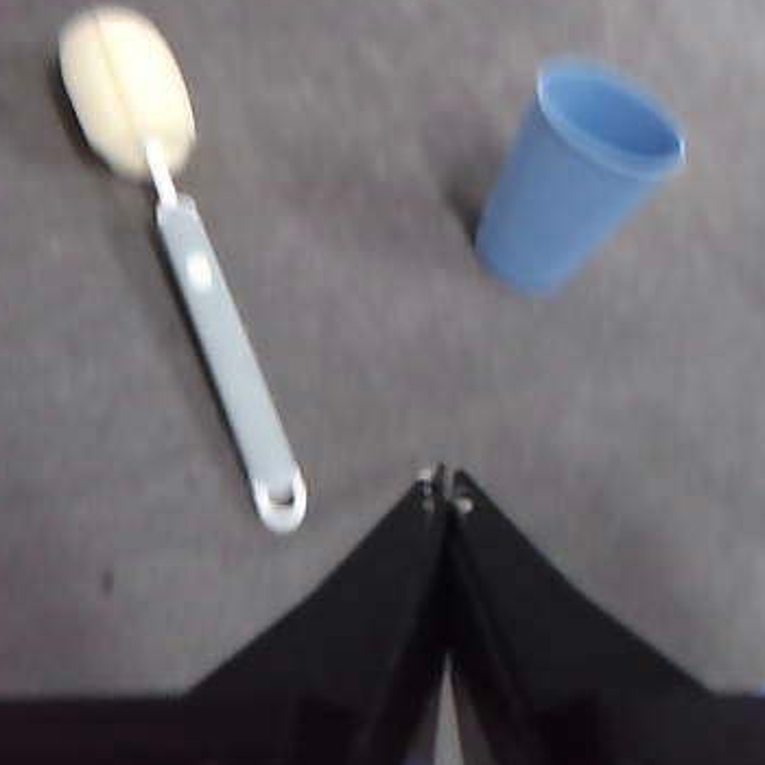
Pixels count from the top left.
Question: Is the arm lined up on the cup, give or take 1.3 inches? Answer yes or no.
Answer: No

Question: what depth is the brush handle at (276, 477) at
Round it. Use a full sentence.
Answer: From where the picture was taken, the brush handle is about 16 inches away.

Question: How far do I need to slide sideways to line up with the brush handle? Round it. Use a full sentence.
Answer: The side offset from the fingertips to the brush handle works out to 3 inches to the left.

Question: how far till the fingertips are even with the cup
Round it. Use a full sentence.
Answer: Looking down the gripper's axis, the fingertips are behind the cup by 14 inches.

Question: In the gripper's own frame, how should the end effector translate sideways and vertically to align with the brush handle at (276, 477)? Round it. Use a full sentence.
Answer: The alignment correction needed for the brush handle at (276, 477) in gripper coordinates is 3 inches to the left and 5 inches down.

